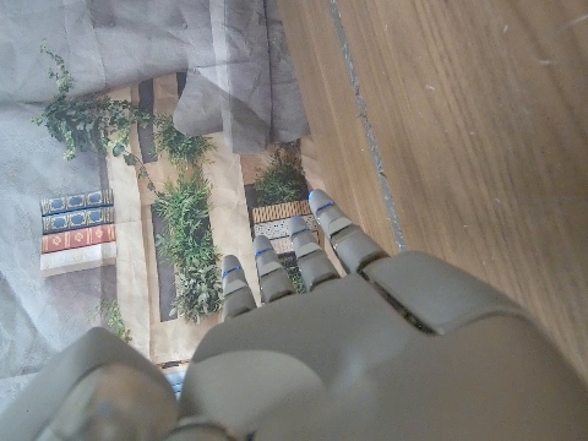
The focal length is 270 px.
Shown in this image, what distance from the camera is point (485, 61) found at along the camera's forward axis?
0.135 meters

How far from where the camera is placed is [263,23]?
572 mm

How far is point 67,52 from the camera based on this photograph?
556 millimetres

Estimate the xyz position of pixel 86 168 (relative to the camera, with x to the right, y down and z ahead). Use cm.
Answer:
(-39.7, -9.1, 49.7)

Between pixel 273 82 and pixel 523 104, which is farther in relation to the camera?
pixel 273 82

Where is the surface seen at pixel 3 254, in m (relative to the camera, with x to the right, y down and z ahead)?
(-0.540, 0.057, 0.470)

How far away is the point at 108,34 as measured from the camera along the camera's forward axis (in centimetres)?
55.9

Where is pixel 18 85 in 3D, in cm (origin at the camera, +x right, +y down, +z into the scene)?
(-58.3, -26.3, 54.6)

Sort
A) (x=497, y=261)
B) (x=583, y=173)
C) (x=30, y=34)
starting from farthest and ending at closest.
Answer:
1. (x=30, y=34)
2. (x=497, y=261)
3. (x=583, y=173)

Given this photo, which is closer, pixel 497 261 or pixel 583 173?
pixel 583 173

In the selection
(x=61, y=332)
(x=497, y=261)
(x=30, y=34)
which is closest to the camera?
(x=497, y=261)

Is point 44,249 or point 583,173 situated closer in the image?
point 583,173

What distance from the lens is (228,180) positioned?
50.3 centimetres

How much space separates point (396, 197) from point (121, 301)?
1.560 ft

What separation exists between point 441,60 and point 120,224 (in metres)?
0.527

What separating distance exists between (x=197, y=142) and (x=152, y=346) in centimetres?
34.4

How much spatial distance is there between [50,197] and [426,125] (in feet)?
2.049

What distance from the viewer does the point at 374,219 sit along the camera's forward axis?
316mm

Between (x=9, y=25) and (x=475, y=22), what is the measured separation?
84.8 cm

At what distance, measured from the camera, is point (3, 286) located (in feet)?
1.506

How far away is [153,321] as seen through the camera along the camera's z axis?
46.4 centimetres

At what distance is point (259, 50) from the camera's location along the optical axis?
566mm

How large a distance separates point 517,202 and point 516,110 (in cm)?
3.8
